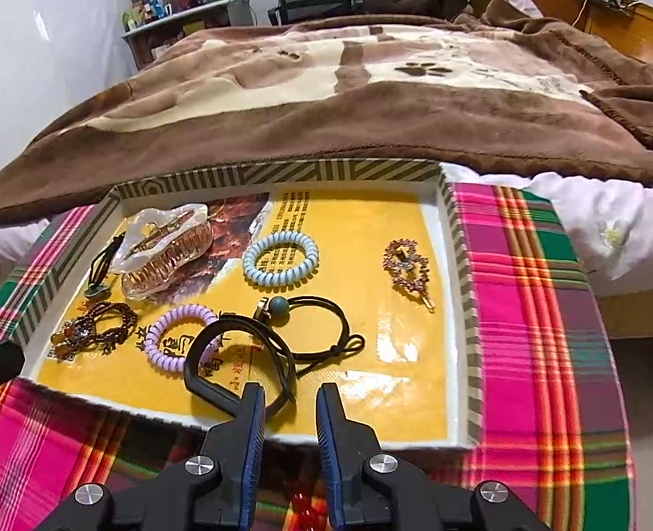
Input: Estimate the camera's range to the point at (x=106, y=179).
a) 9.4 inches b) 19.3 inches c) 40.0 inches d) 82.6 inches
Output: b) 19.3 inches
Input: Next: depth of the point at (x=321, y=219) minus depth of the point at (x=446, y=441).
a) 2.6 inches b) 10.6 inches c) 5.2 inches d) 21.5 inches
Output: c) 5.2 inches
Input: does the point at (x=538, y=106) sit closer to the lens than the point at (x=421, y=261) does
a) Yes b) No
Output: b) No
Input: Please tell me the depth of the point at (x=388, y=347) as seen from the camera.
a) 4.2 inches b) 5.9 inches c) 11.5 inches d) 8.2 inches
Output: d) 8.2 inches
